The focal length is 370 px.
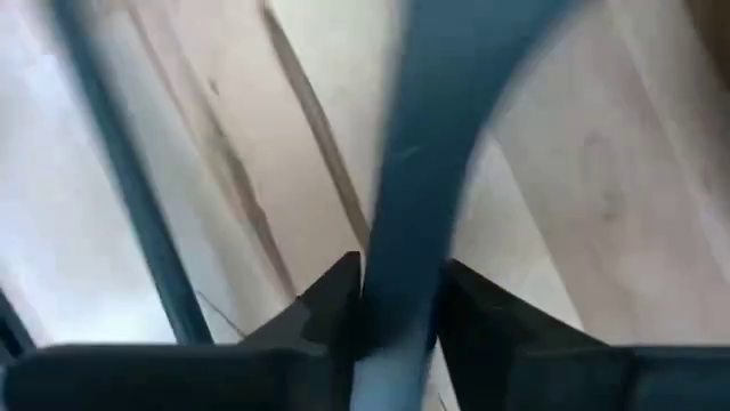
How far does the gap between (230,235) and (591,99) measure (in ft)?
0.41

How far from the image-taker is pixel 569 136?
11.2 cm

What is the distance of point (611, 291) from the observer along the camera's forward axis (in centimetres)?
11.5

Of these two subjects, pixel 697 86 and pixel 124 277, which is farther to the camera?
pixel 124 277

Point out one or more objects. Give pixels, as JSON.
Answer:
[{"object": "hanger", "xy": [392, 268]}]

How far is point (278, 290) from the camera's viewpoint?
0.423 ft

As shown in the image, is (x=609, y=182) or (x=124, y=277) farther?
(x=124, y=277)

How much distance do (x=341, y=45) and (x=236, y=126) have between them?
43mm

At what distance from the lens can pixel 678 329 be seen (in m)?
0.11

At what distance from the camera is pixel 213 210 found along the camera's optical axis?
5.04 inches

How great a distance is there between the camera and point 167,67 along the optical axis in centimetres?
12.3

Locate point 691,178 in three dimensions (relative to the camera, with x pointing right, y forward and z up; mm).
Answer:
(98, 109, 8)

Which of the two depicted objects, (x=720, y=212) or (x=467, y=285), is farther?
(x=720, y=212)

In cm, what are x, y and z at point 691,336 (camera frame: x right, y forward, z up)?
(10.2, 11.4, -4.1)

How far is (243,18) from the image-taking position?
118 millimetres

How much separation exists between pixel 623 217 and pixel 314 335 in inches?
4.06

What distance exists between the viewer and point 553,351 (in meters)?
0.05
